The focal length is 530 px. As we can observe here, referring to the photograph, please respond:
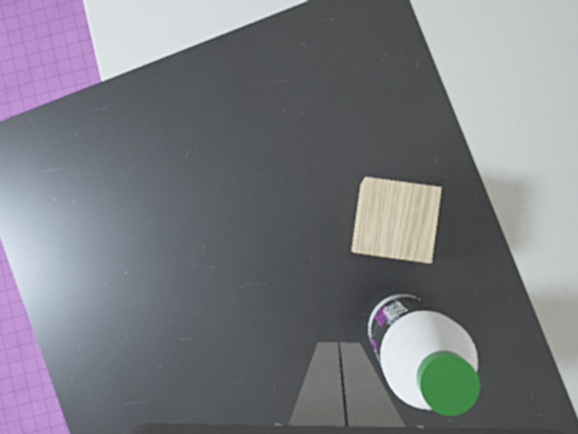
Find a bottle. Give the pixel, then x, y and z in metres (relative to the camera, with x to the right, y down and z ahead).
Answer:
(424, 355), at (0.074, 0.075, 0.286)

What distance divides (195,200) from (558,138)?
1.004 feet

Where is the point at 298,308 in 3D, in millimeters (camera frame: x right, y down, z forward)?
(8, 75, 440)

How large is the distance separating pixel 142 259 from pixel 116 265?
23 millimetres

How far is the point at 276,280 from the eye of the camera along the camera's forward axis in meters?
0.443

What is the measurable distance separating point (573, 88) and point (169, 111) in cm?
33.9

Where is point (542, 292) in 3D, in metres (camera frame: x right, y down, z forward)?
(0.208, 0.062, 0.426)

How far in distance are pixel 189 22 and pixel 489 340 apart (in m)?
0.366

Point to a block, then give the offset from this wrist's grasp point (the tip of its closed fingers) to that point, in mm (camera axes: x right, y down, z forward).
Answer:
[396, 220], offset (62, -45, 204)

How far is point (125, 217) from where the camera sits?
1.490ft

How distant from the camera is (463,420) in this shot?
427mm

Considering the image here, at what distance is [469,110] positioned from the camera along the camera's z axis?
0.437 meters

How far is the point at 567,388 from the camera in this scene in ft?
1.384

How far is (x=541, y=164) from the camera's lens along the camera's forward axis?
43.1cm

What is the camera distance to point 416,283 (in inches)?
17.08

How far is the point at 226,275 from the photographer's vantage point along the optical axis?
44.6 cm
